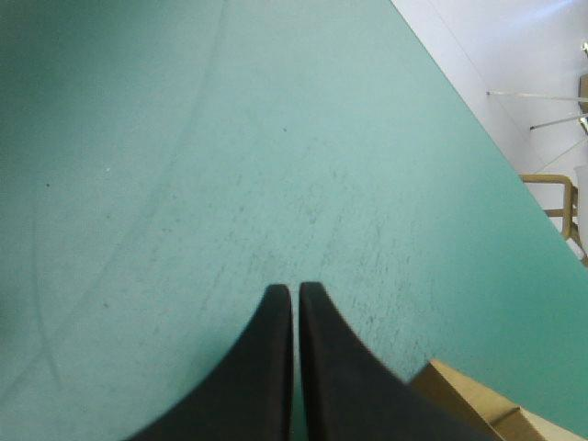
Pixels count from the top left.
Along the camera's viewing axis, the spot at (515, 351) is 589 millimeters out.
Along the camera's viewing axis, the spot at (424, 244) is 491 millimeters out.
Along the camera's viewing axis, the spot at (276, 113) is 379 millimeters out.
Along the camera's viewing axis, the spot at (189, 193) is 313 millimeters out.
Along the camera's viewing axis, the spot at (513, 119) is 2431 millimeters out.
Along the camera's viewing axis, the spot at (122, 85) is 294 millimeters out.
